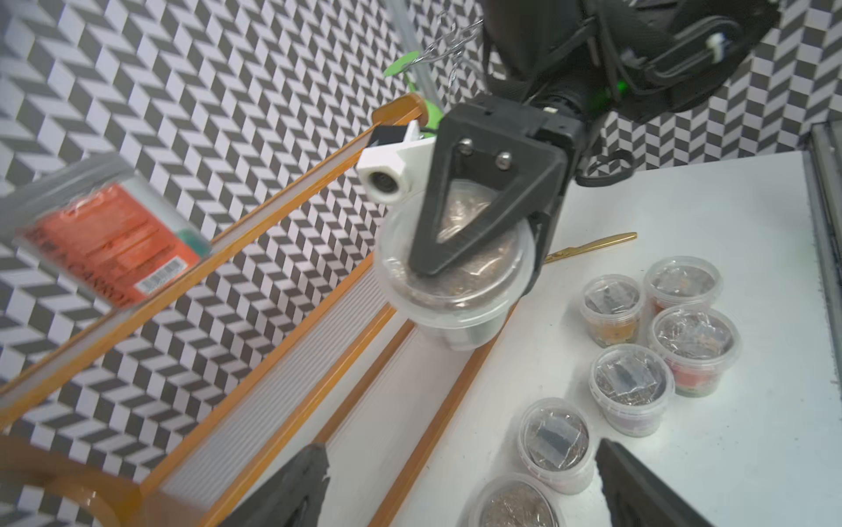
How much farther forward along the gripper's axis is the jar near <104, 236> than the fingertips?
approx. 13.7 centimetres
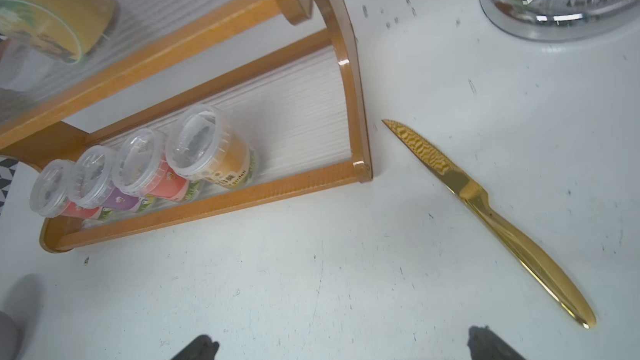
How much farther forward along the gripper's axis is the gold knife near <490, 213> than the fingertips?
approx. 11.9 centimetres
